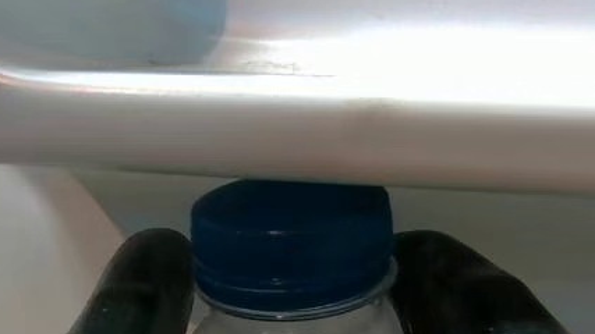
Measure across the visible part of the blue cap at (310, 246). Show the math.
Actual size ≈ 2.8 cm
Edges: (192, 246), (392, 246)
Apparent size = 392 − 192 = 200 px
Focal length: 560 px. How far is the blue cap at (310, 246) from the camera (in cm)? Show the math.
Distance from the camera = focal length × actual size ÷ apparent size = 560 × 2.8 ÷ 200 = 7.8 cm
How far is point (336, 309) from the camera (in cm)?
7.8
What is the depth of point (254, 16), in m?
0.103
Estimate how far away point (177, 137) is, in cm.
5.6
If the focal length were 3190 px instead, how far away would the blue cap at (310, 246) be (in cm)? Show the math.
Distance from the camera = focal length × actual size ÷ apparent size = 3190 × 2.8 ÷ 200 = 44.7 cm
